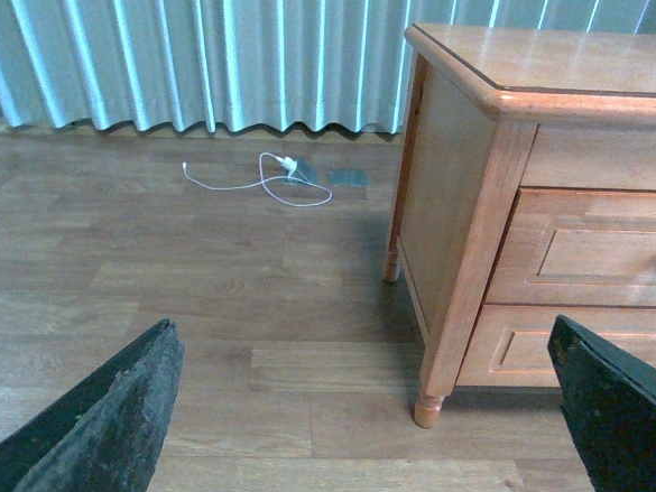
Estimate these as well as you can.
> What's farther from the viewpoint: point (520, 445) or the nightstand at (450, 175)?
point (520, 445)
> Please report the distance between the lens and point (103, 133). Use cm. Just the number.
161.5
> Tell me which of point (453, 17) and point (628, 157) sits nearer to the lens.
point (628, 157)
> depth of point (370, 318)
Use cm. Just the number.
88.5
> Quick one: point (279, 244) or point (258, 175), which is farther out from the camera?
point (258, 175)
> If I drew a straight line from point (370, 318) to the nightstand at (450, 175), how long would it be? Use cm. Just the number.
42.2
